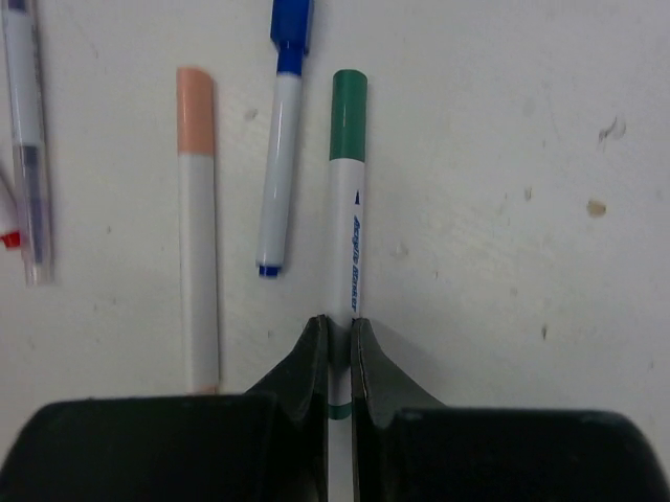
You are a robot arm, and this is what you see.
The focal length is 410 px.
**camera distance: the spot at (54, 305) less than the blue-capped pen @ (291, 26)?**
Nope

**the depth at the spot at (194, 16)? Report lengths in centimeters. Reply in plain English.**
That's 15.1 cm.

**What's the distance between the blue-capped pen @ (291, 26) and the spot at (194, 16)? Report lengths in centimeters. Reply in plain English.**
That's roughly 4.2 cm.

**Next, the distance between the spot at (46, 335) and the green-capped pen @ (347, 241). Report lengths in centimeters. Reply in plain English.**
They're about 12.9 cm apart.

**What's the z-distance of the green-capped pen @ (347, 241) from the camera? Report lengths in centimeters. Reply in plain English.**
Depth: 14.5 cm.

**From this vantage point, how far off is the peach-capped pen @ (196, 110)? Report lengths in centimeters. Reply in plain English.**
The camera is 14.5 cm from the peach-capped pen @ (196, 110).

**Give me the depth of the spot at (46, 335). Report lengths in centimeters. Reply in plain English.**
Close to 16.5 cm.

